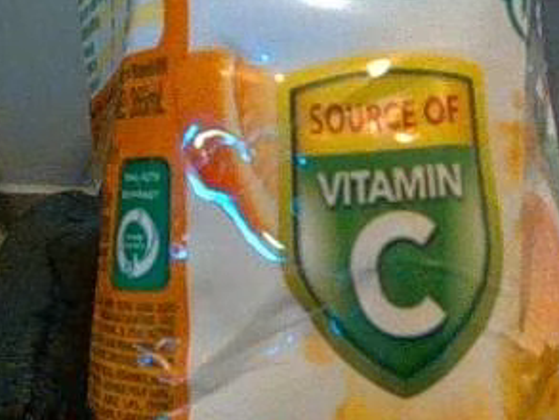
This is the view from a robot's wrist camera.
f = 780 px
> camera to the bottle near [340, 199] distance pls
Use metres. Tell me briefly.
Looks like 0.060 m.
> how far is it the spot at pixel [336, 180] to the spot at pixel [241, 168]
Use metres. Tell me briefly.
The distance is about 0.007 m.
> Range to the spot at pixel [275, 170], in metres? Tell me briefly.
0.060 m, roughly.
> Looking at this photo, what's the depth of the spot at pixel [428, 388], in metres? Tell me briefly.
Looks like 0.060 m.
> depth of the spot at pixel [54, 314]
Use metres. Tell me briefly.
Maybe 0.068 m.
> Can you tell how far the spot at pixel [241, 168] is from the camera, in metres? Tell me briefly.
That's 0.061 m.
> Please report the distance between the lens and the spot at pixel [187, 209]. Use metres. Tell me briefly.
Around 0.061 m.
